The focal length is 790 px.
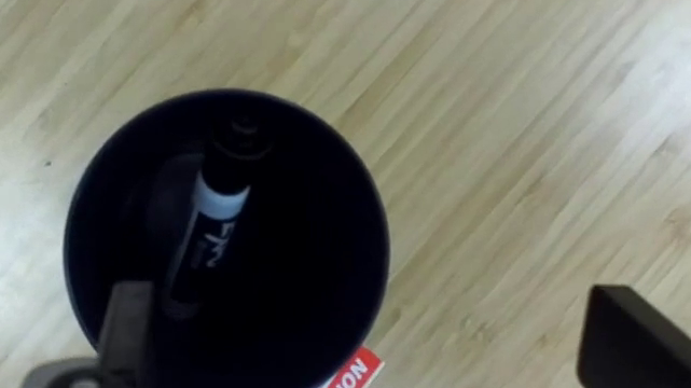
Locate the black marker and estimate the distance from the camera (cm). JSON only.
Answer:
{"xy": [207, 235], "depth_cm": 24.8}

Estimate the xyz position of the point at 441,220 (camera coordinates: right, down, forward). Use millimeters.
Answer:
(40, 12, 350)

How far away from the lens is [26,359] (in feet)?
1.00

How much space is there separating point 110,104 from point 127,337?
20.4 centimetres

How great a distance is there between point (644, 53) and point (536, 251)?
0.10 metres

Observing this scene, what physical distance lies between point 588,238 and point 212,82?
0.18m

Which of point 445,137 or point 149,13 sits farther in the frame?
point 445,137

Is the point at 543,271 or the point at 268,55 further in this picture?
the point at 543,271

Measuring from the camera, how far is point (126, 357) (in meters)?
0.12

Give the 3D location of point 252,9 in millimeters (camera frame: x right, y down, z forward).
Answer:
(-39, -77, 328)

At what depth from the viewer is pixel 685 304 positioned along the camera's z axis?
1.243ft

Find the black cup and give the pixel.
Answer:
(320, 254)

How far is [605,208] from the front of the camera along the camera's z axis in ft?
1.21

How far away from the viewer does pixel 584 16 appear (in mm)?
365

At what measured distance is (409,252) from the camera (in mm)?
346

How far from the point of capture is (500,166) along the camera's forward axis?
1.169 feet

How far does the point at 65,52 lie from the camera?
12.14 inches

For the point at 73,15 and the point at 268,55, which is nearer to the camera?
the point at 73,15
